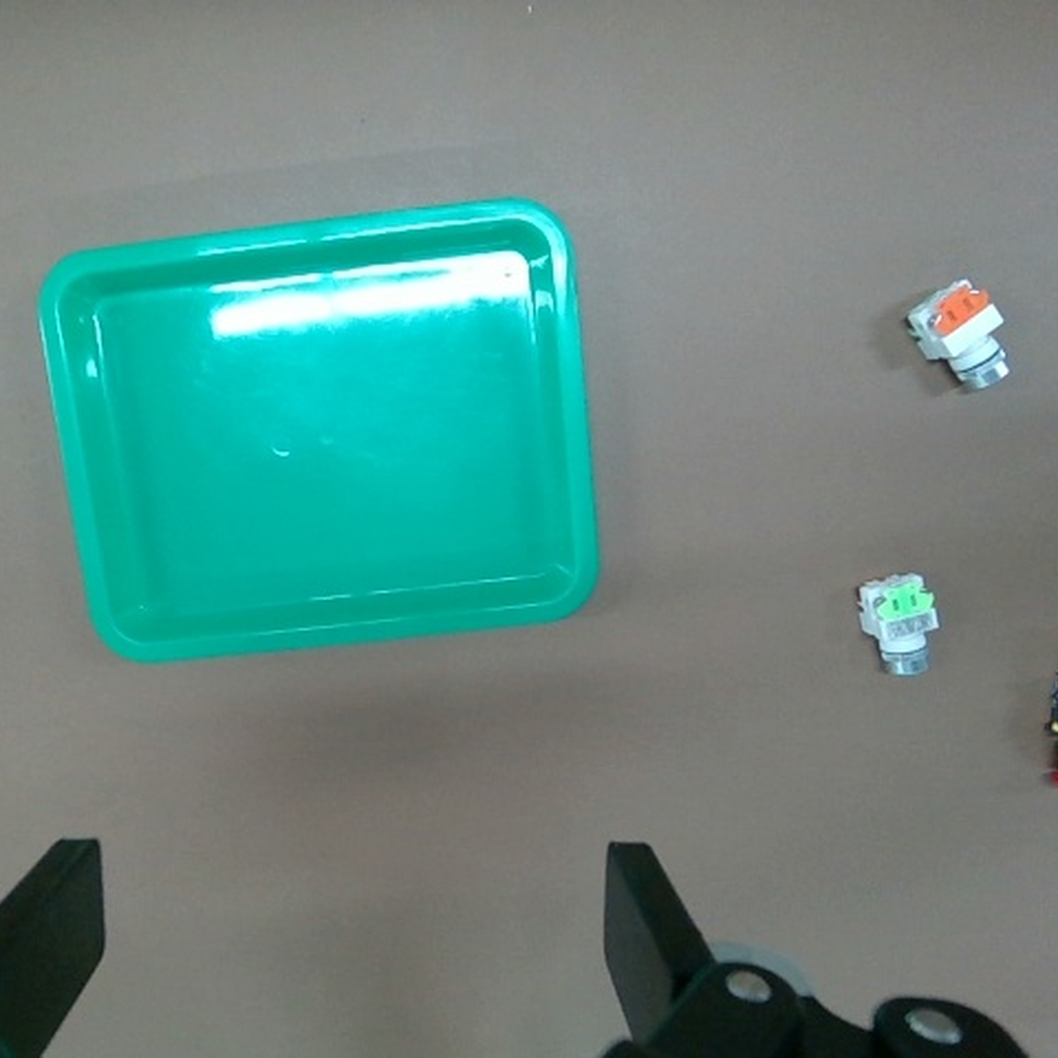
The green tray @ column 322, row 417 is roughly 13 inches across.
